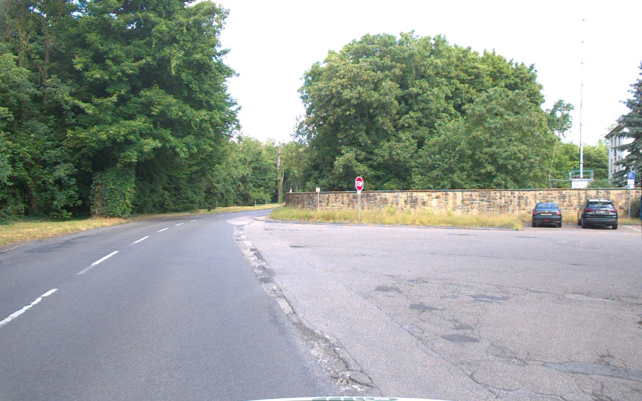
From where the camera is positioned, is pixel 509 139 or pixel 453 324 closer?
pixel 453 324

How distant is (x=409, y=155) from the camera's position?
55.3 metres

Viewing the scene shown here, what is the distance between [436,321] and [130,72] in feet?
94.8

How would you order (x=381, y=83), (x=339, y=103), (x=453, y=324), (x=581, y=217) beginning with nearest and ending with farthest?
(x=453, y=324), (x=581, y=217), (x=381, y=83), (x=339, y=103)

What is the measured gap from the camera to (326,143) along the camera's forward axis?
63963 millimetres

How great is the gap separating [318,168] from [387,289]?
5942 centimetres

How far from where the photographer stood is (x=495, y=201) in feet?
129

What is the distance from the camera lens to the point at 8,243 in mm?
16571

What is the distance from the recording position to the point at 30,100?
3467 centimetres

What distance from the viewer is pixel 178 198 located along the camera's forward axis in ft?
174

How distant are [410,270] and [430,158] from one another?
39999 millimetres

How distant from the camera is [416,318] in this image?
23.2 ft

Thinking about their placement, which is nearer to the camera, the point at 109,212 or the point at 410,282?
the point at 410,282

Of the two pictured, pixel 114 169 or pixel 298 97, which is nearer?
pixel 114 169

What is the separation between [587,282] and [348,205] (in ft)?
111

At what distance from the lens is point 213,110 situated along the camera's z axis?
123 feet

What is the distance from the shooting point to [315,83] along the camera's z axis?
6431 cm

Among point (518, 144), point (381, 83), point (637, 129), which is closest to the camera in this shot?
point (637, 129)

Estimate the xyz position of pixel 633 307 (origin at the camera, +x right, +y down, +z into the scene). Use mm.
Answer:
(4888, 1678, 8590)

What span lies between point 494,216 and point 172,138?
20.6 m

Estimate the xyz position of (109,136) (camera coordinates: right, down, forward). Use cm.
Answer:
(-1245, -334, 3106)

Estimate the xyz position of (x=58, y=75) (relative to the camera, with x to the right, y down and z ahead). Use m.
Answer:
(-17.06, -7.42, 34.33)

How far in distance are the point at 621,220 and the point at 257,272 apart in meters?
30.6
